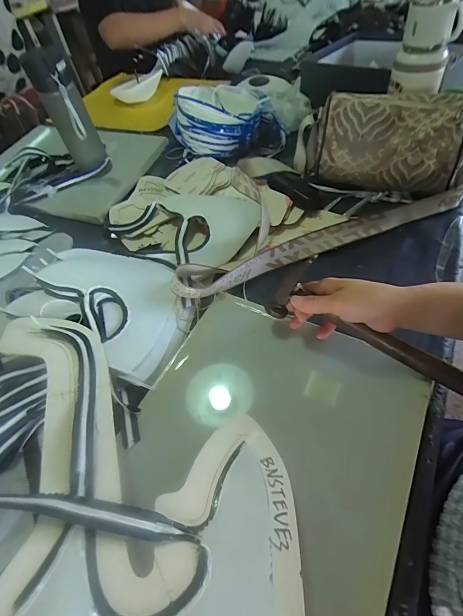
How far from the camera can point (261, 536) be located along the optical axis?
26.0 centimetres

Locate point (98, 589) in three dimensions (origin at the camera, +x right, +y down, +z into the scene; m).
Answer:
(-0.093, 0.197, 0.225)

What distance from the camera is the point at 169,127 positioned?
0.740 m

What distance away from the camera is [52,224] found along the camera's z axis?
0.644 meters

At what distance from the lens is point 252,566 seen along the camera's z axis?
9.63 inches

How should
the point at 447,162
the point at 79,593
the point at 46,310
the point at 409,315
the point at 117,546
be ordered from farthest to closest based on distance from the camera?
the point at 447,162 → the point at 46,310 → the point at 409,315 → the point at 117,546 → the point at 79,593

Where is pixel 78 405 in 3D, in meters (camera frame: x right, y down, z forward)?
(-0.158, 0.101, 0.334)

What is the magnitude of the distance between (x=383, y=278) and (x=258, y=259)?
7.66 inches

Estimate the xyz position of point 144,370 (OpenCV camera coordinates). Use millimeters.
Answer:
(-108, 78, 401)

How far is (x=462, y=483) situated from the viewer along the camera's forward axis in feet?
1.203

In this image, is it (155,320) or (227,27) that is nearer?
(155,320)

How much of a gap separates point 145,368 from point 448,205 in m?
0.543

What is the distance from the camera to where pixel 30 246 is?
58.5cm

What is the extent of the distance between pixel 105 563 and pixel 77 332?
25.2 centimetres

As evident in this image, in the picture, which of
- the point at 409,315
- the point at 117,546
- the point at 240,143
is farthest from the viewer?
the point at 240,143

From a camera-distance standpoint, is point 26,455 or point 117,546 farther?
point 26,455

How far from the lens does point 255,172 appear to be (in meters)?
0.608

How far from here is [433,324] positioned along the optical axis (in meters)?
0.333

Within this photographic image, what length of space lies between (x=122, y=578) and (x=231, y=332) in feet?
0.881

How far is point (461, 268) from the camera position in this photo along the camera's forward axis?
0.479 metres

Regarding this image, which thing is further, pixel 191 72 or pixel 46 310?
pixel 191 72

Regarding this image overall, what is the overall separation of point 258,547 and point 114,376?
0.234m

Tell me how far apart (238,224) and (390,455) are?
39.1 cm
